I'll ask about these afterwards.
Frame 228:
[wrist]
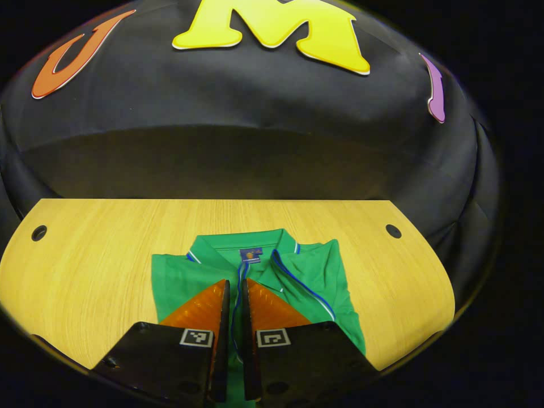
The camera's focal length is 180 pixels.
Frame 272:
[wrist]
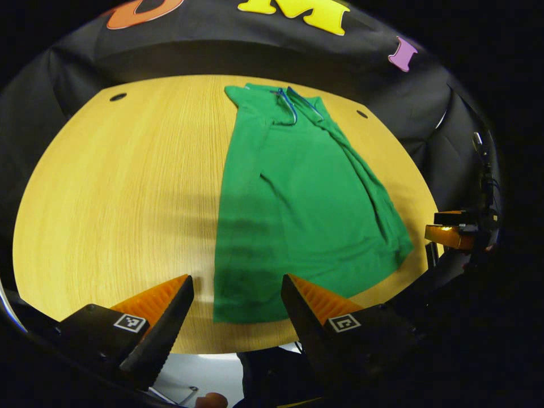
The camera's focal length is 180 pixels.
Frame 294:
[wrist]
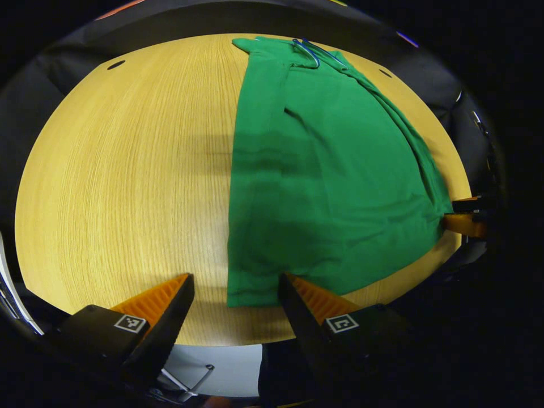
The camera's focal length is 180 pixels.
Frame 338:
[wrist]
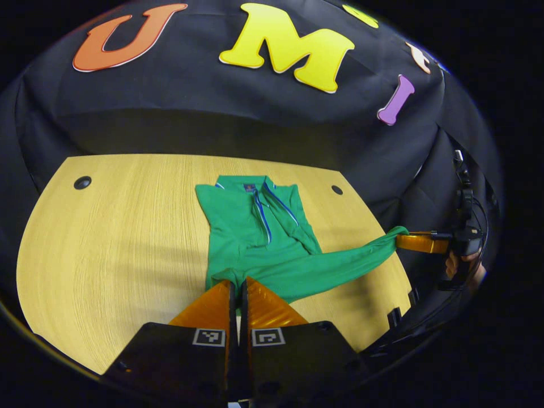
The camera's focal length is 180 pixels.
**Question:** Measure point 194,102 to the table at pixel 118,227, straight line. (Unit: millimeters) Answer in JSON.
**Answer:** {"value_mm": 362}

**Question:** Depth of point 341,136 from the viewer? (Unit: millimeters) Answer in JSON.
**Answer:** {"value_mm": 529}

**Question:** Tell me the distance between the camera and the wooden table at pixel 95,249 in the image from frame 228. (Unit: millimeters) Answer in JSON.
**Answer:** {"value_mm": 184}

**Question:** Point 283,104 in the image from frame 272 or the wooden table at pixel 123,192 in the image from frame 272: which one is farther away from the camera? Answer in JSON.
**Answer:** {"value": "point 283,104 in the image from frame 272"}

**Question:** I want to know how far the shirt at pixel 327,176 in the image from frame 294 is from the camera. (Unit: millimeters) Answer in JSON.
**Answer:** {"value_mm": 173}

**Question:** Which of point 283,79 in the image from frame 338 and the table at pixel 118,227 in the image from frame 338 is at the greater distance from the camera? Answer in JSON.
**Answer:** {"value": "point 283,79 in the image from frame 338"}

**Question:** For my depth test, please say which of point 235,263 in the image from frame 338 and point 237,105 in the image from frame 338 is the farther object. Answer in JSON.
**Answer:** {"value": "point 237,105 in the image from frame 338"}

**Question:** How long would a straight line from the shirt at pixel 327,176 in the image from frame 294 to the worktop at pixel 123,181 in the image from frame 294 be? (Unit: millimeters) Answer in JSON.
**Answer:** {"value_mm": 202}

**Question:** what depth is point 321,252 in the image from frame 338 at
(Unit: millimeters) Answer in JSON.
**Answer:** {"value_mm": 394}

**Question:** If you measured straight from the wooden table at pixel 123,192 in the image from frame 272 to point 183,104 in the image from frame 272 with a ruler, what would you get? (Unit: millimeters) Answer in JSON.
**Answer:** {"value_mm": 226}

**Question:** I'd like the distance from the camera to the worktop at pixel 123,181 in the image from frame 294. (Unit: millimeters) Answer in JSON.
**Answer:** {"value_mm": 130}

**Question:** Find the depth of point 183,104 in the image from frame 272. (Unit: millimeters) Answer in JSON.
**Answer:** {"value_mm": 259}

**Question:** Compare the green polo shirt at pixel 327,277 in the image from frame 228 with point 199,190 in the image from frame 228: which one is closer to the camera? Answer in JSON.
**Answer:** {"value": "green polo shirt at pixel 327,277 in the image from frame 228"}

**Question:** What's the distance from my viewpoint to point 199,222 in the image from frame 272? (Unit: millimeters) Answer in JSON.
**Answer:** {"value_mm": 167}

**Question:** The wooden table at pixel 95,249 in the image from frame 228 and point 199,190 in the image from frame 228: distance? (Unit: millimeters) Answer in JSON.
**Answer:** {"value_mm": 242}

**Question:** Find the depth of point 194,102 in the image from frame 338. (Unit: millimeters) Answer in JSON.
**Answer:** {"value_mm": 338}

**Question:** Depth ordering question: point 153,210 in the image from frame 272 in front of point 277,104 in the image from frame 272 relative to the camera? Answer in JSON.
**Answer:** {"value": true}

